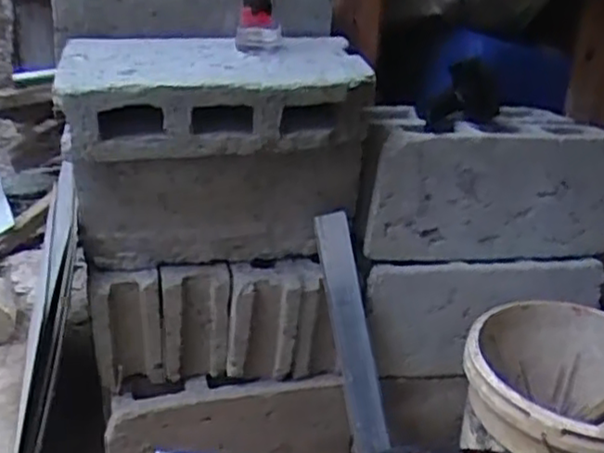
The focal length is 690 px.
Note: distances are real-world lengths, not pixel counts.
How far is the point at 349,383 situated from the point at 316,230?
23.5 cm

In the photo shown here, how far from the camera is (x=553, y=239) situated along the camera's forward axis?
1105mm

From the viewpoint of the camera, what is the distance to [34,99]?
1.876m

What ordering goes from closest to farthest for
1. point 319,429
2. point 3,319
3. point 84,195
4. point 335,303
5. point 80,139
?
point 80,139
point 84,195
point 335,303
point 319,429
point 3,319

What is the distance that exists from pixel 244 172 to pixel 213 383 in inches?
14.47

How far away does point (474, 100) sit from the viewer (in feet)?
3.728

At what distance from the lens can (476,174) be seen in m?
1.034

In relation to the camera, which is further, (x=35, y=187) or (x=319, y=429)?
(x=35, y=187)

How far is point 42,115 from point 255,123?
4.282ft

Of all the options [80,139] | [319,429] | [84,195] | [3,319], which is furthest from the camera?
[3,319]

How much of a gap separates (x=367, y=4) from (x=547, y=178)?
15.85 inches

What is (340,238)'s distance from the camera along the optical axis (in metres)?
1.039

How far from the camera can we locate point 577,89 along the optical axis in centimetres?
124.1

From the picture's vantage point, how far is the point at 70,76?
0.831 metres

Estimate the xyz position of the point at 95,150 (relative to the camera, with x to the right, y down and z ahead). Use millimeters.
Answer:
(-258, -94, 859)

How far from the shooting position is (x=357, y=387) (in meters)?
1.034

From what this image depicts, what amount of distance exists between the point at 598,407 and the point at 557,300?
0.210 m

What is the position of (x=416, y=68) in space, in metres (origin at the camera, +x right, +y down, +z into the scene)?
(0.209, -0.289, 1.264)

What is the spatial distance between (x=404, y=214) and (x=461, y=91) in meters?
0.230

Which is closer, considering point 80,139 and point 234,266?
point 80,139

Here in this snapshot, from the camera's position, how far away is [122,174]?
0.909 m

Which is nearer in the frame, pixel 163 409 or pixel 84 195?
pixel 84 195

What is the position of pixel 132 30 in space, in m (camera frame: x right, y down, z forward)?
(-0.252, -0.291, 1.024)
